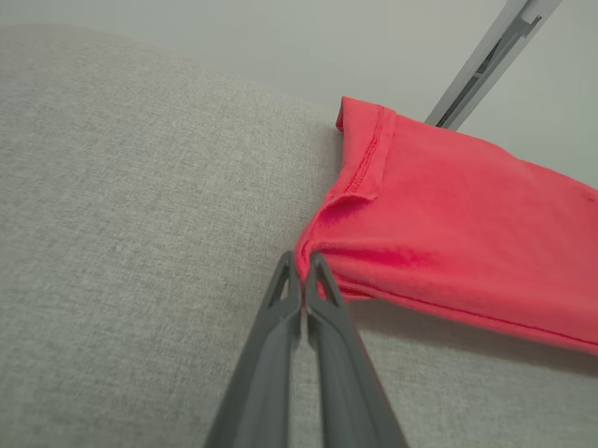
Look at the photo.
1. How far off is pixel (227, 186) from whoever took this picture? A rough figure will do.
The camera sees pixel (227, 186) at a depth of 18 cm.
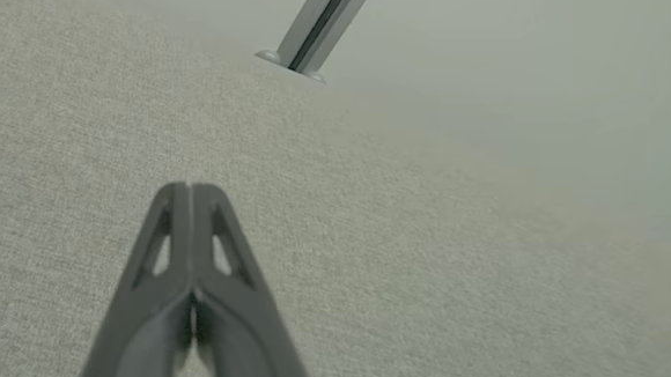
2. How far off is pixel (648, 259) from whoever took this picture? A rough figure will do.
The camera sees pixel (648, 259) at a depth of 57 cm.
